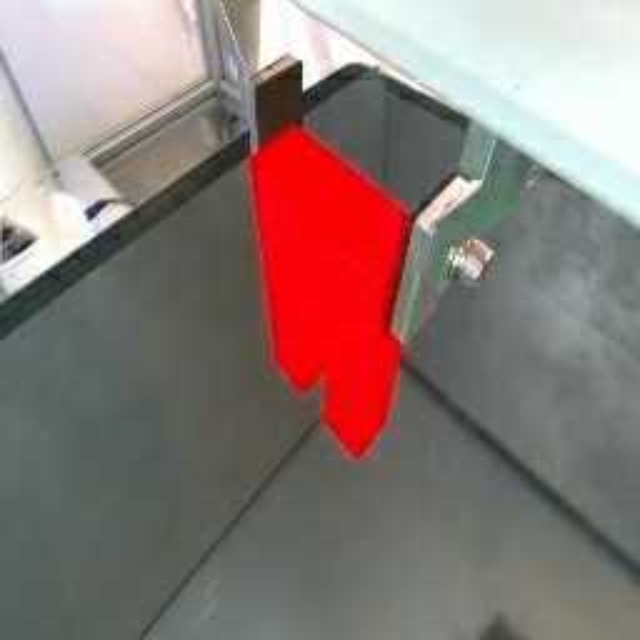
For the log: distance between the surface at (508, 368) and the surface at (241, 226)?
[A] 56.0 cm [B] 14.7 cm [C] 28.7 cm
[C]
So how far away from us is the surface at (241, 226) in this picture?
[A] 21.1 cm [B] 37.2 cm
[B]
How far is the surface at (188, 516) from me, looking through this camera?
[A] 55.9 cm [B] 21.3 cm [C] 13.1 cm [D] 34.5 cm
[D]
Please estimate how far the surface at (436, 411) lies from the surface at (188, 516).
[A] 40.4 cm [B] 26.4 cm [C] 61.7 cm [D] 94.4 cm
[B]
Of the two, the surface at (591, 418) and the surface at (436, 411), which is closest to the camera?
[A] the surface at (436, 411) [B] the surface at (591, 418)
[B]
